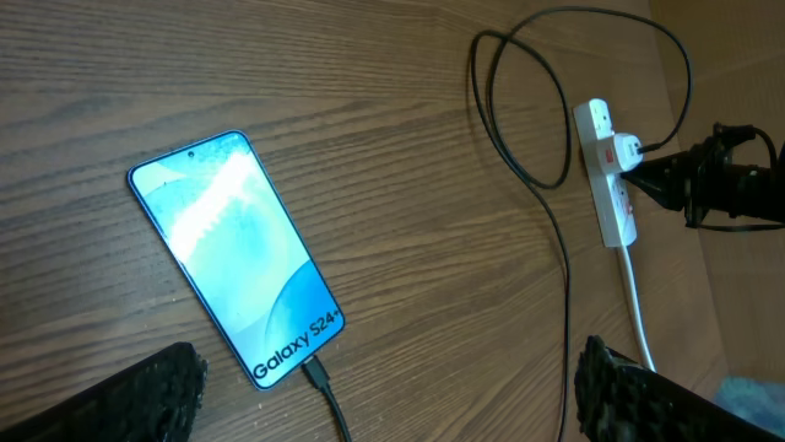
To grasp the phone at (202, 188), the jaws have to slide left.
Depth-wise, along the approach, the phone at (202, 188) lies in front of the fingers by 0.16 m.
